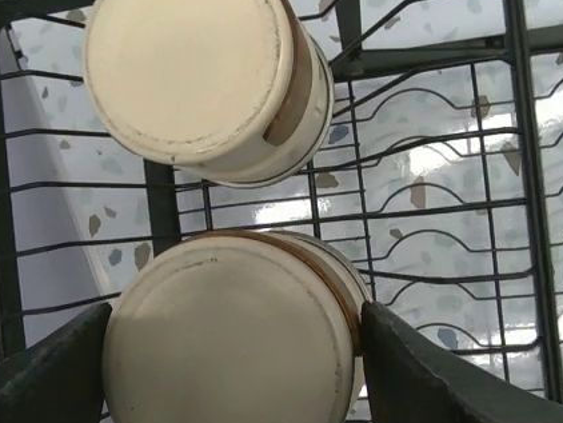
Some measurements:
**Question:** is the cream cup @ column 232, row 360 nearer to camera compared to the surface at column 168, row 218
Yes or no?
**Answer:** yes

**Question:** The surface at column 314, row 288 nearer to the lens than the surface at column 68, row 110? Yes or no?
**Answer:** yes

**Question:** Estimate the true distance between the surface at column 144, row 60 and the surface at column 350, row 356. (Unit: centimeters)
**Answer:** 10.0 centimeters

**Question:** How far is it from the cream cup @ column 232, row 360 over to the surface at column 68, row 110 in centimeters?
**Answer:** 40.5 centimeters

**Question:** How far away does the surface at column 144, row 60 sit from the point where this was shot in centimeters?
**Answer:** 15.1 centimeters

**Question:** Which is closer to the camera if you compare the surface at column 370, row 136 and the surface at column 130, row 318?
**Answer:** the surface at column 130, row 318

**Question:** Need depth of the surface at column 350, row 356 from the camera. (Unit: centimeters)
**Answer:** 12.1 centimeters

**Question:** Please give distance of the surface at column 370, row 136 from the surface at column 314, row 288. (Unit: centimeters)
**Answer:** 29.8 centimeters

